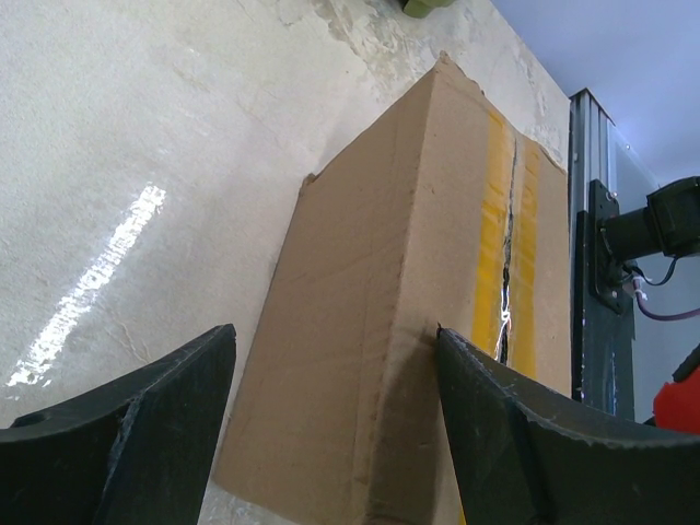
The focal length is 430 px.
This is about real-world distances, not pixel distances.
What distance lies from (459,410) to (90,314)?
0.610 feet

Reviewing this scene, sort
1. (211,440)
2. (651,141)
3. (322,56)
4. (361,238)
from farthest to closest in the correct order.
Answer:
(651,141) → (322,56) → (361,238) → (211,440)

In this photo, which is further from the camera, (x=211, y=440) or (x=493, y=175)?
(x=493, y=175)

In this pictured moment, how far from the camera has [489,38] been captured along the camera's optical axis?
0.563 metres

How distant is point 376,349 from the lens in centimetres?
14.3

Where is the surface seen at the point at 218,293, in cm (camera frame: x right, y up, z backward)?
(-8.2, -1.6, -25.1)

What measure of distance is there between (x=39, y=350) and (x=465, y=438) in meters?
0.193

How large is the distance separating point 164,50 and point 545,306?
27.3 cm

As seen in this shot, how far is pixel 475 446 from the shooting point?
0.101 metres

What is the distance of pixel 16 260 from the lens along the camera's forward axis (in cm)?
19.6

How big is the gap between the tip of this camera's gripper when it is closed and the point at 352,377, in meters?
0.016

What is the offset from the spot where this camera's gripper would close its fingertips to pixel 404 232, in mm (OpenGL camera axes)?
(26, 37, -11)

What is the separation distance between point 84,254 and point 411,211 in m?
0.168

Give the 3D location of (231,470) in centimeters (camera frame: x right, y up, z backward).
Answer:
(-6.1, -9.9, -20.6)

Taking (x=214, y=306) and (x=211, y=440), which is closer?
(x=211, y=440)

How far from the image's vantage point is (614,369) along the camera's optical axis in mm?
519

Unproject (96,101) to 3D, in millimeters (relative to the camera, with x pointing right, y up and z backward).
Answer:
(-146, 92, -237)

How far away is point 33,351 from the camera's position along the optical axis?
19.1 cm

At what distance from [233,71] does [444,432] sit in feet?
0.899

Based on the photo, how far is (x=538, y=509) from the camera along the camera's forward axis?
6.8 centimetres

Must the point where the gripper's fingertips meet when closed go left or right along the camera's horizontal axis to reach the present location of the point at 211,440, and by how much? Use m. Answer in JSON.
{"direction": "left", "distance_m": 0.034}

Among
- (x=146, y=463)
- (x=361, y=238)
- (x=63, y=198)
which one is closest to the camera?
(x=146, y=463)

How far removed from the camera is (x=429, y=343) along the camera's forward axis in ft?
0.486

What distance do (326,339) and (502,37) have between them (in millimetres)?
584

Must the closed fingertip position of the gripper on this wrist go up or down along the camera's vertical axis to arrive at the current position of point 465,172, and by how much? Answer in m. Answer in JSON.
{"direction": "up", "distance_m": 0.066}

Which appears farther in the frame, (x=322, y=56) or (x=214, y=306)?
(x=322, y=56)

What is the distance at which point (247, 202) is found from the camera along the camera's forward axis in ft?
0.913
